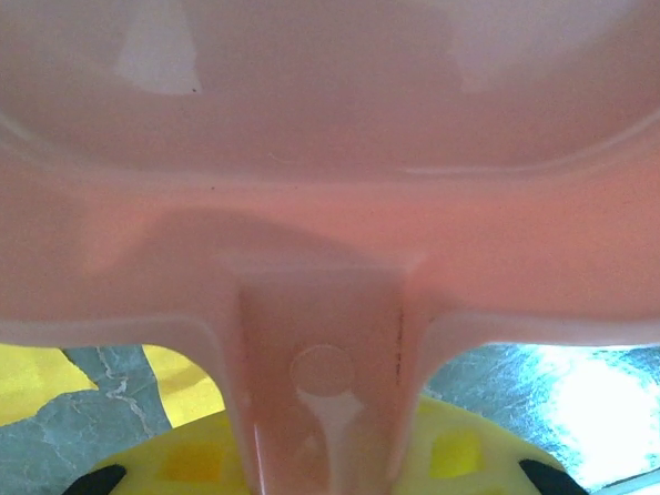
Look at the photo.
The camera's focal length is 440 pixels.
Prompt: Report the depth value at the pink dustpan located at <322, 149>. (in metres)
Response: The pink dustpan located at <322, 149> sits about 0.07 metres away.

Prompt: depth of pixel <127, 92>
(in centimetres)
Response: Somewhere near 7 centimetres.

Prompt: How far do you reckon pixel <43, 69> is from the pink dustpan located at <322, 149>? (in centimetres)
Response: approx 5 centimetres

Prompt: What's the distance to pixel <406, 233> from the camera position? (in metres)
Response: Estimated at 0.06 metres.

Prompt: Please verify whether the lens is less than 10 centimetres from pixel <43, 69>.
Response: Yes

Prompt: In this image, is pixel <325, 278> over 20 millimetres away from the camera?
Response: Yes

